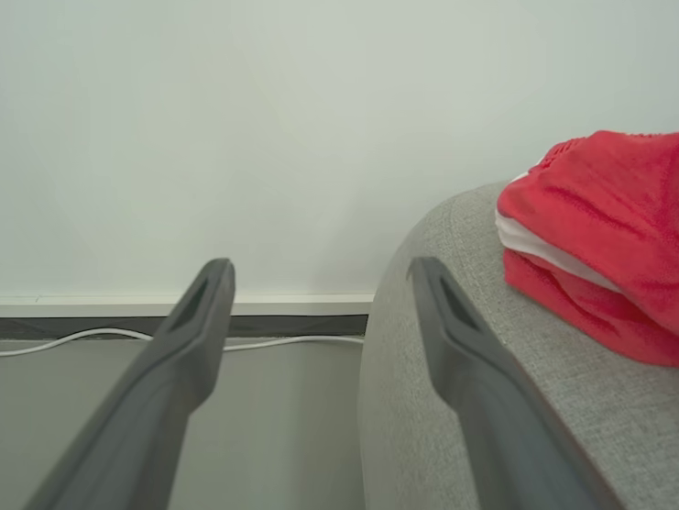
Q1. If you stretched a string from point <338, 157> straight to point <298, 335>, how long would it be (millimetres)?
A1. ~235 mm.

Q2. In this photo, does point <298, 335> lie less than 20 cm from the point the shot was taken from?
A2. Nope.

